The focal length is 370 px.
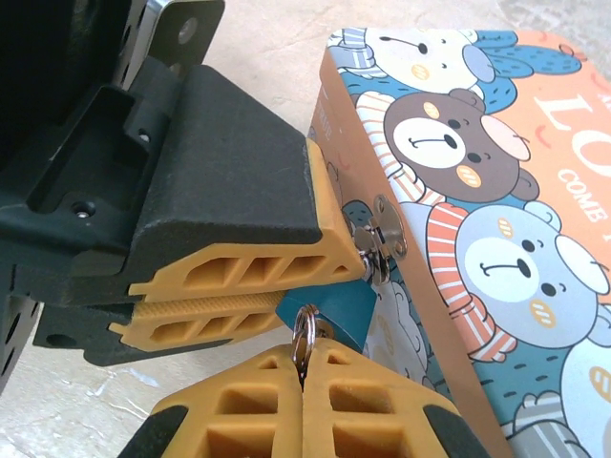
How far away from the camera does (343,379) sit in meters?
0.073

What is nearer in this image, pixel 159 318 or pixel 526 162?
pixel 159 318

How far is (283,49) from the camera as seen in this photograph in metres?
0.274

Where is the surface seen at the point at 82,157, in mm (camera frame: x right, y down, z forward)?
(-39, -12, 65)

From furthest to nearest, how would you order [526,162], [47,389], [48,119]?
[47,389] > [526,162] > [48,119]

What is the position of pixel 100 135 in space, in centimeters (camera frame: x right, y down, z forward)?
(-4.0, -1.8, 7.1)

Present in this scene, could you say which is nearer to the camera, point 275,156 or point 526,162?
point 275,156

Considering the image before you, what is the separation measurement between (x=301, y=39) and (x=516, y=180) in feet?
0.713

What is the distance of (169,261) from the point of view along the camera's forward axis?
0.209 feet

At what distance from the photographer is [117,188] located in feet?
0.215

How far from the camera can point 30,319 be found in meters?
0.093

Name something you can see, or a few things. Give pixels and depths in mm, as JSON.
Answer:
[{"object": "small teal padlock", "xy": [334, 307], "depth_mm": 104}, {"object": "key", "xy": [304, 334], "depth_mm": 90}, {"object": "orange-sided bear picture box", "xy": [477, 191], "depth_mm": 115}]

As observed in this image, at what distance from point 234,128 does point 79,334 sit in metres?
0.054

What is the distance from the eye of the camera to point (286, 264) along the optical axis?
8.4 cm

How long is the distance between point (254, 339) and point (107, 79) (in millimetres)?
127

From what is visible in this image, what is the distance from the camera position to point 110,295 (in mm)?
65

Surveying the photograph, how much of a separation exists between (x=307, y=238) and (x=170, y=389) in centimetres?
12.2

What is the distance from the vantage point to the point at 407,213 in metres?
0.108
